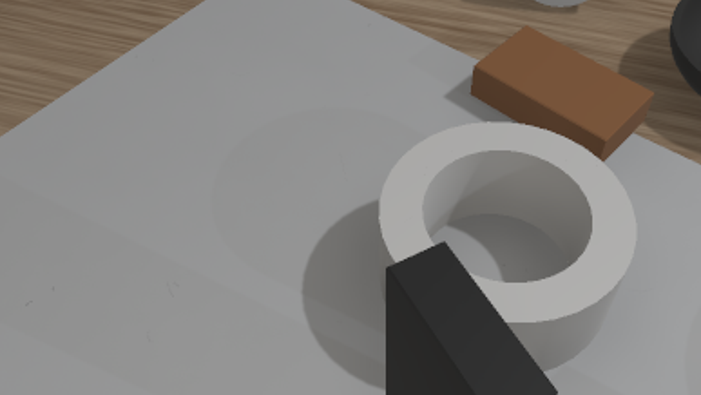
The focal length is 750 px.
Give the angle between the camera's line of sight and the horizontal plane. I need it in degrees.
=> approximately 50 degrees
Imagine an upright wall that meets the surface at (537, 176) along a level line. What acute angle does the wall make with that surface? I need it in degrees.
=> approximately 0 degrees
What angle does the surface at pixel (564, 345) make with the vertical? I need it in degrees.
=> approximately 0 degrees
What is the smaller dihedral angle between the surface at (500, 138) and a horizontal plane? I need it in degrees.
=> approximately 0 degrees
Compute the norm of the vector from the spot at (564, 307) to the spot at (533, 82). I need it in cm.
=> approximately 16.7 centimeters
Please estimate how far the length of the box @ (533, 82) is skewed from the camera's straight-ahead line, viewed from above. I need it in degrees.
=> approximately 44 degrees
